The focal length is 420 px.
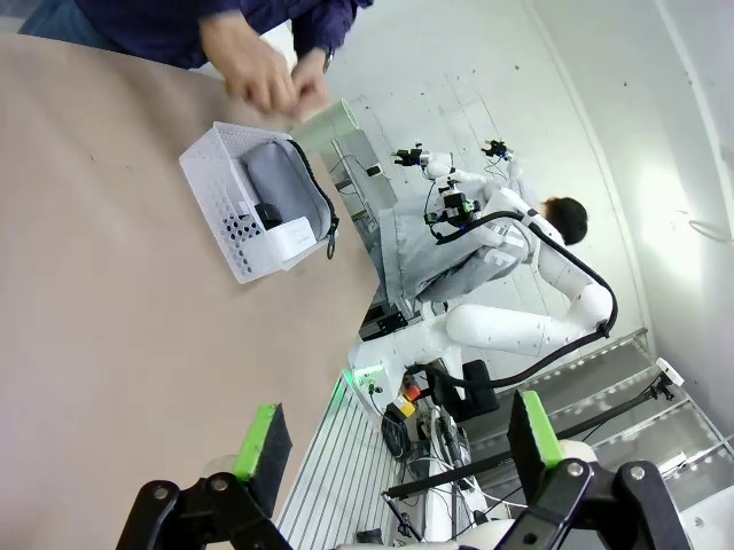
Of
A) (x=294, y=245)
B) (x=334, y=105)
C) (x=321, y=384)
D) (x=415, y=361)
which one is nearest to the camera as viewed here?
(x=294, y=245)

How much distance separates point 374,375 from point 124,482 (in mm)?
858

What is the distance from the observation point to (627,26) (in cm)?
153.2

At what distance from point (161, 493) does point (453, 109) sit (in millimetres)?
3106

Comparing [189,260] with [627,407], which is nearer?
[189,260]

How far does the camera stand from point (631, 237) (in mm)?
2701

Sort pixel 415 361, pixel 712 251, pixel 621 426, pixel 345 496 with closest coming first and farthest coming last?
pixel 345 496, pixel 415 361, pixel 712 251, pixel 621 426

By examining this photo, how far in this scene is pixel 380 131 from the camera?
3.000 m

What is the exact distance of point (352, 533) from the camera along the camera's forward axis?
75.7cm

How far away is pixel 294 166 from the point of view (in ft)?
2.236

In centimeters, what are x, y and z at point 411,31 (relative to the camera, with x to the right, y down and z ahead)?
(32.8, -184.8, 268.4)

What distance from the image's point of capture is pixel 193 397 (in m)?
0.373

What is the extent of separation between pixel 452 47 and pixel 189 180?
2796 mm

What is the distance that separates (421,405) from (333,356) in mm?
813

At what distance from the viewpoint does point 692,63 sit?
1240 mm

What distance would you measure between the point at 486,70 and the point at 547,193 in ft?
3.298

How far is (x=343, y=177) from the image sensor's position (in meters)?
1.824

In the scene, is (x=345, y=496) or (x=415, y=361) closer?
(x=345, y=496)

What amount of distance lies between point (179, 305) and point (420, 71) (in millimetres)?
2899

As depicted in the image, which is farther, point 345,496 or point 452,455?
point 452,455

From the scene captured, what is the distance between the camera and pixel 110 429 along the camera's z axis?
0.269 meters

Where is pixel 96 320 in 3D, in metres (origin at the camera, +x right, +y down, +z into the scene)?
(-0.229, 0.033, 0.300)

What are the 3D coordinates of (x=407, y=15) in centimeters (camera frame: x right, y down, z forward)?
(30.4, -197.3, 264.1)
